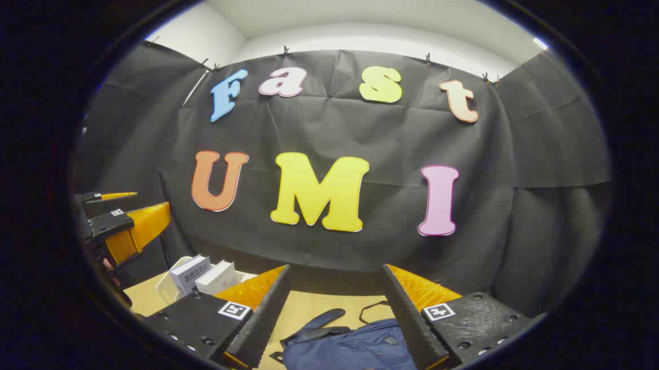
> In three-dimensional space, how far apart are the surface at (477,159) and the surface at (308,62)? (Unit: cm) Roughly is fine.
About 95 centimeters apart.
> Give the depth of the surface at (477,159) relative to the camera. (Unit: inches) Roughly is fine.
Roughly 23 inches from the viewpoint.
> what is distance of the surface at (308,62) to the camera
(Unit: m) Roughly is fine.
Close to 0.76 meters.
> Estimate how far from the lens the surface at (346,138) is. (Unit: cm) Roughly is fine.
Roughly 68 centimeters from the viewpoint.
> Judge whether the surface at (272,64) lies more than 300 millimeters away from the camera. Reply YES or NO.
YES
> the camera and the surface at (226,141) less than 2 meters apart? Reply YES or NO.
YES
